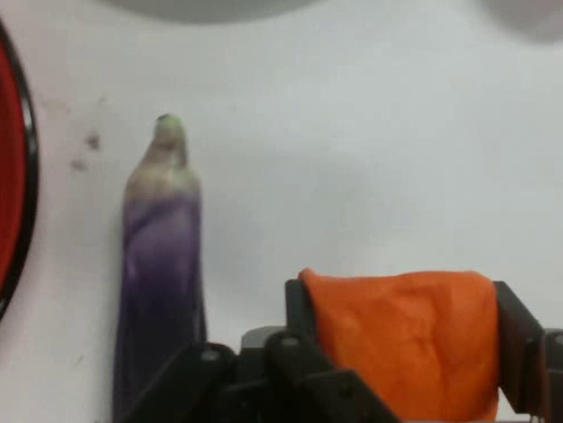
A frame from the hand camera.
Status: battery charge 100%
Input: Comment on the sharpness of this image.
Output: The image is rather soft and slightly blurry.
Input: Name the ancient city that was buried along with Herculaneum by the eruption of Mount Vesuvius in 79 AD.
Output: Pompeii
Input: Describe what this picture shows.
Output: A dark gripper is around a bright orange object above a white surface, with a purple eggplant lying to the left and part of a red, black-rimmed item at the left edge.
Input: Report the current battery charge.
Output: The battery charge is 100%.
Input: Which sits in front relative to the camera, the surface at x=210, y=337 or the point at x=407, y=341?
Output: point at x=407, y=341
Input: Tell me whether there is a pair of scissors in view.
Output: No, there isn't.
